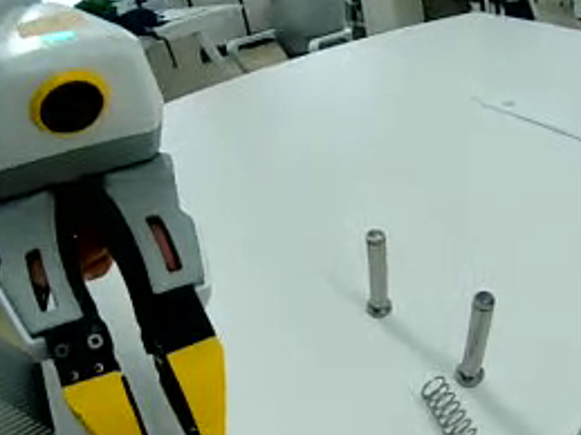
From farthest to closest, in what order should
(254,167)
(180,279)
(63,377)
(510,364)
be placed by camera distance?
(254,167) → (510,364) → (180,279) → (63,377)

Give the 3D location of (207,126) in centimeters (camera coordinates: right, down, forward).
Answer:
(-11.8, -13.4, 67.8)

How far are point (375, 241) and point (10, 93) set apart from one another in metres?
0.210

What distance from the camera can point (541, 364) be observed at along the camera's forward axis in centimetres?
24.7

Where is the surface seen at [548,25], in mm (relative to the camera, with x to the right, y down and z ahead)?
(655, -474, 981)

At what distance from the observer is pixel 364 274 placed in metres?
0.346

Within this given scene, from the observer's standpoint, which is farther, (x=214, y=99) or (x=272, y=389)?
(x=214, y=99)

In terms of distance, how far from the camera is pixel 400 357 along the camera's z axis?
0.274 m

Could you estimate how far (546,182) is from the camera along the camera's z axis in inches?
16.19

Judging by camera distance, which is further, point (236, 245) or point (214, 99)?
point (214, 99)

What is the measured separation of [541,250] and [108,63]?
32.7cm

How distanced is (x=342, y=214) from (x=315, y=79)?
17.14 inches

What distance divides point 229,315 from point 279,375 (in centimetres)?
7.0

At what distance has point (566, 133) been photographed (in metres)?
0.489

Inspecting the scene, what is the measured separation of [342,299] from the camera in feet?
1.071

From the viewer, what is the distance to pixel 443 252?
35.2cm

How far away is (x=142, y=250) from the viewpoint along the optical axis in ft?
0.576

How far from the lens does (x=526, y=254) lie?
0.332 metres

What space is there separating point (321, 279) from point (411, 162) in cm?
19.8

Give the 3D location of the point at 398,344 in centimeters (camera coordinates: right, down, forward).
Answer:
(6.9, 7.7, 28.3)

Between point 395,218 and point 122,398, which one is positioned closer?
point 122,398

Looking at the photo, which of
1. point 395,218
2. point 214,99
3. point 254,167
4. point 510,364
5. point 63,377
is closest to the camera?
point 63,377

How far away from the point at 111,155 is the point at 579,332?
11.44 inches
